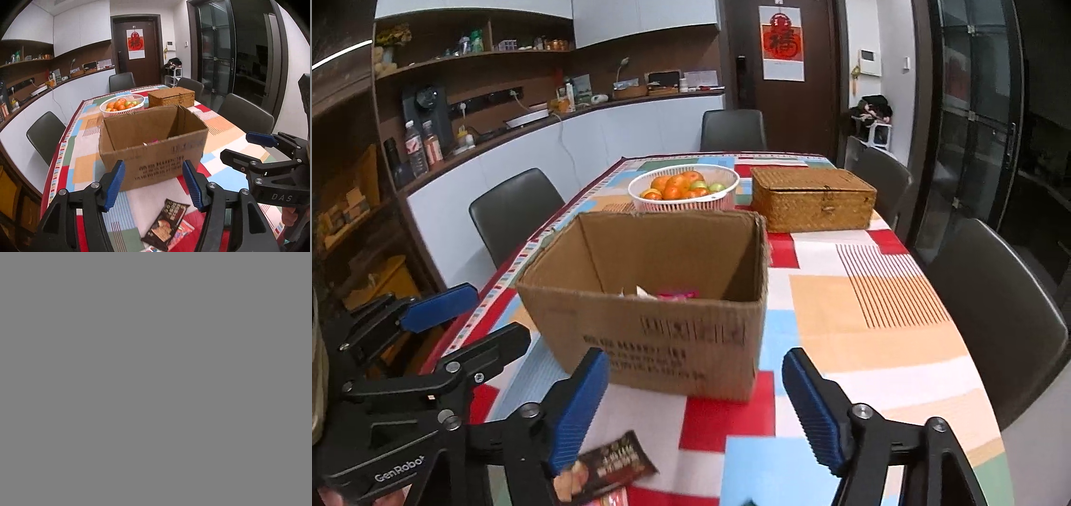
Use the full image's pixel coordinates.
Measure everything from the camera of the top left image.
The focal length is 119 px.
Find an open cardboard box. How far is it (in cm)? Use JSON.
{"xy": [152, 147], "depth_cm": 21.6}
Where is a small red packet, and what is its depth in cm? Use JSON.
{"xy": [182, 230], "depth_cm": 18.2}
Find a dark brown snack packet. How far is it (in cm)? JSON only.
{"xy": [166, 222], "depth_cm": 19.5}
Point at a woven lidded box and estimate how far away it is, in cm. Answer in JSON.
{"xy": [171, 96], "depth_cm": 59.7}
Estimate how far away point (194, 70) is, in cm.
175.1
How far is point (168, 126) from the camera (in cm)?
38.2
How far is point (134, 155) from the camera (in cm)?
21.5
